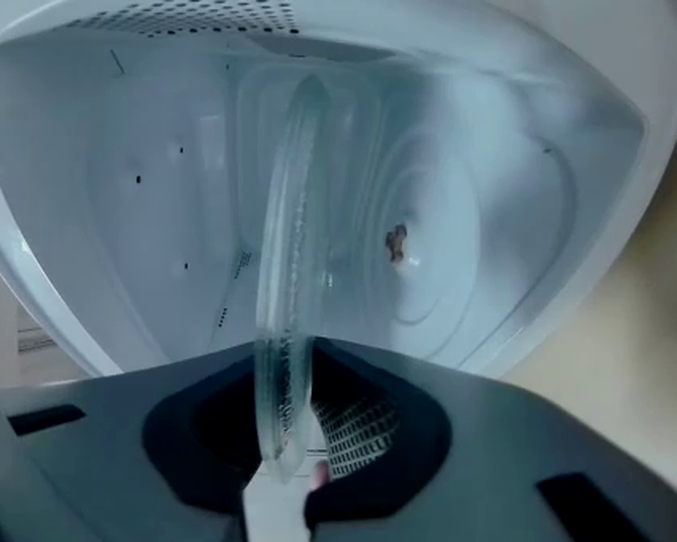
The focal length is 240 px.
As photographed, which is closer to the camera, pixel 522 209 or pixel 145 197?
pixel 522 209

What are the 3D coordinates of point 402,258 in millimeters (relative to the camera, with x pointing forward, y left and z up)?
(217, -58, 11)

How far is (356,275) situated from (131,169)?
280mm

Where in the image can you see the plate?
[282, 280]

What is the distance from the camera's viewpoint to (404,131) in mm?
196

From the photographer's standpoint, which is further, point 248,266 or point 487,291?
point 248,266

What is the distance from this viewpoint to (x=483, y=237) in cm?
11.8

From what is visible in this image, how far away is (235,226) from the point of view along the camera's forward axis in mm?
318

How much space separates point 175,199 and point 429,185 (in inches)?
8.56

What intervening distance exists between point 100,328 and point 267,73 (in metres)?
0.27

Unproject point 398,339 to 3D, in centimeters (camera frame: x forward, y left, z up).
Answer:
(22.0, -5.4, -6.2)

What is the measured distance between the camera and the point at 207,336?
9.84 inches

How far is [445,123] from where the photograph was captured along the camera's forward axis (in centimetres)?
14.0

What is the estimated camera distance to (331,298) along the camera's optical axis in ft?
1.15

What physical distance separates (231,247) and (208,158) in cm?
13.8

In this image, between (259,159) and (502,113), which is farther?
(259,159)

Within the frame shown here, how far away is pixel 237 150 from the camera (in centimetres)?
25.0

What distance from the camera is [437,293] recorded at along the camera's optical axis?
6.46 inches
